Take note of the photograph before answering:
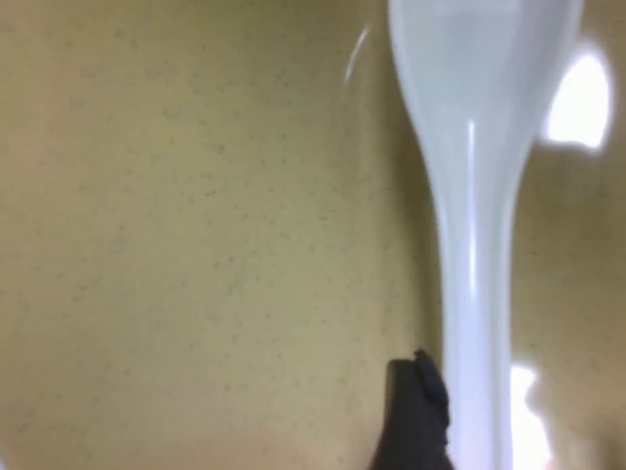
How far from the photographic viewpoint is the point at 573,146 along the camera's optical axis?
16.7 centimetres

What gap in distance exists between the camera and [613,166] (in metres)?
0.168

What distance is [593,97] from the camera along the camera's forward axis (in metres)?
0.164

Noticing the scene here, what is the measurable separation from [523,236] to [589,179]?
23mm

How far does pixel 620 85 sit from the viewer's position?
6.38 inches

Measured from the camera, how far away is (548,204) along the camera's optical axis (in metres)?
0.172

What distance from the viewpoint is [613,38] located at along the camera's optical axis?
15.9 centimetres

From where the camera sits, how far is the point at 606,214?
0.171 m

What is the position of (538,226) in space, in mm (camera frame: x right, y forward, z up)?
(64, 174, 2)

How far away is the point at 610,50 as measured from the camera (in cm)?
16.0

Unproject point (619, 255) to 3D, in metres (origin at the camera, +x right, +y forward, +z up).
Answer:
(0.087, 0.173, -0.006)

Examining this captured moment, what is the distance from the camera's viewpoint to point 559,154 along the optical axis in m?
0.168

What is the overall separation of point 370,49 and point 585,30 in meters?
0.055

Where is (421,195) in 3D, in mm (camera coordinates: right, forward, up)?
(31, 176, 11)
